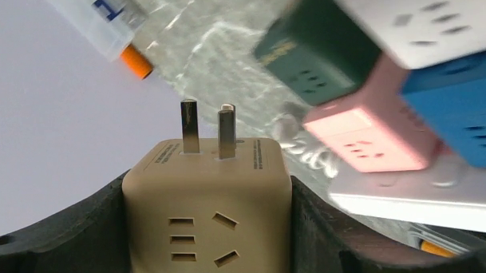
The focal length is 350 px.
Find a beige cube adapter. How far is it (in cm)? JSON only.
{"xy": [208, 186], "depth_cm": 10.8}
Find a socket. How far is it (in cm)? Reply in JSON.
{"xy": [365, 124], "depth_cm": 19.7}
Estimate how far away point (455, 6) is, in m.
0.119
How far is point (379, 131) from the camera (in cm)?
19.5
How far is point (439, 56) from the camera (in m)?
0.141
